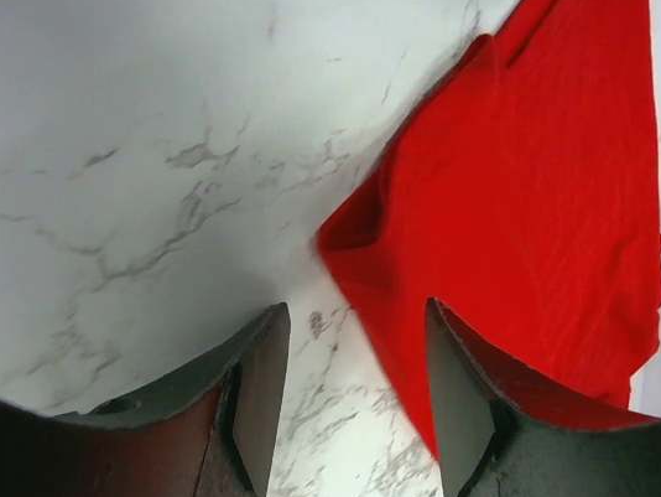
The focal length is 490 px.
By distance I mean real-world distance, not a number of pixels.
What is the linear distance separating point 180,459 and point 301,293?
0.097 m

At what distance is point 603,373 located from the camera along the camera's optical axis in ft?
1.554

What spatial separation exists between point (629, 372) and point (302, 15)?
58.1 cm

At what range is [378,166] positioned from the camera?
0.556 feet

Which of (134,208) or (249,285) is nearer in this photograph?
(134,208)

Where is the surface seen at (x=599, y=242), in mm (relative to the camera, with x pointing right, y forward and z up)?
(207, 360, 5)

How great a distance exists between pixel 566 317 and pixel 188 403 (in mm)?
344

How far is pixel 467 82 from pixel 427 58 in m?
0.023

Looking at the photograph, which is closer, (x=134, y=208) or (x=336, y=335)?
(x=134, y=208)

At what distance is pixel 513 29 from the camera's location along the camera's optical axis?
20.5 cm

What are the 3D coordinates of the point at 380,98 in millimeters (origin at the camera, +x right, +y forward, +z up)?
(17, 162, 50)

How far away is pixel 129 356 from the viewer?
0.122 m

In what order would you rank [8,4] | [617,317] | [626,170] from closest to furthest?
1. [8,4]
2. [626,170]
3. [617,317]

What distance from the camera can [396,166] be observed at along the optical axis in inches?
6.70

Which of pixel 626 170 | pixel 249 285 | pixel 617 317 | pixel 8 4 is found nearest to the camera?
pixel 8 4

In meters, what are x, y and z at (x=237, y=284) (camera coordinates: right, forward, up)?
(-0.026, 0.139, -0.010)

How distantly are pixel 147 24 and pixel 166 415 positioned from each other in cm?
8.3

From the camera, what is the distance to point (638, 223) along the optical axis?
1.241 feet

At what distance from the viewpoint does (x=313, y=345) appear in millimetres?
168

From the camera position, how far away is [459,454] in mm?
94

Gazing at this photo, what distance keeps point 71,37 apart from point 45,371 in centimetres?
7.0

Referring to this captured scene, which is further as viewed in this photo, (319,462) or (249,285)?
(319,462)

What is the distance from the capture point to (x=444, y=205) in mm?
199
